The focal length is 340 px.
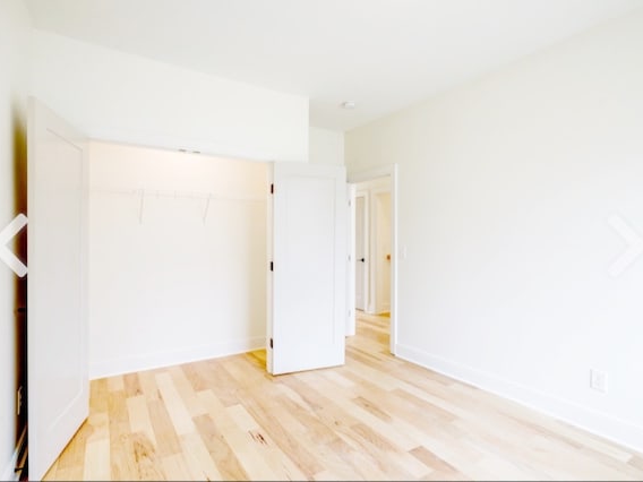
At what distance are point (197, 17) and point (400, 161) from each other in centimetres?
235

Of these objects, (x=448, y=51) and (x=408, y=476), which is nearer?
(x=408, y=476)

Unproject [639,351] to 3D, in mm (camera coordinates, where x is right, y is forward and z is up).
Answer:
(1958, 2111, -681)

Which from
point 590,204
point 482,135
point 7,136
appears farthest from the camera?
point 482,135

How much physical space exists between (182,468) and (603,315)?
2760mm

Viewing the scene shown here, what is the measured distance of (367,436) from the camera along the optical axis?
7.14 ft

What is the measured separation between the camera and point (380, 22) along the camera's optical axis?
2.24 m

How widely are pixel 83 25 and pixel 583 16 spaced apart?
128 inches

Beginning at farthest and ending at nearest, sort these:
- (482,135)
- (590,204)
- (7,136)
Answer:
(482,135)
(590,204)
(7,136)

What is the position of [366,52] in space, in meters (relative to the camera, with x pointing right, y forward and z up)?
(0.34, 2.60, 1.44)

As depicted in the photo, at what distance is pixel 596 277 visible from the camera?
2.29 m

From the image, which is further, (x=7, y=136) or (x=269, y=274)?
(x=269, y=274)

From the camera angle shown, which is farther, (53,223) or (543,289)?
(543,289)

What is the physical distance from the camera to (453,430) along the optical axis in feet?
7.41

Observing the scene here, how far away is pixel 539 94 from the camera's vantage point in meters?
2.58

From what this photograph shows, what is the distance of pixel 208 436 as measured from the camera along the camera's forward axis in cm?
215

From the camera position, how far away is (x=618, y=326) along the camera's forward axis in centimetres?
219

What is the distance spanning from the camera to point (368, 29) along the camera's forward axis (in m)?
2.32

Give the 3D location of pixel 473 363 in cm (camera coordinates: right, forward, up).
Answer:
(135, 303, -109)

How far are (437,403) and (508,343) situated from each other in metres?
0.77

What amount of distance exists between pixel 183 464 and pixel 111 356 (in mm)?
1717

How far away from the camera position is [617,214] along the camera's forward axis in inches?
86.2

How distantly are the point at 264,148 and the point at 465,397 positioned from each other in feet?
9.12
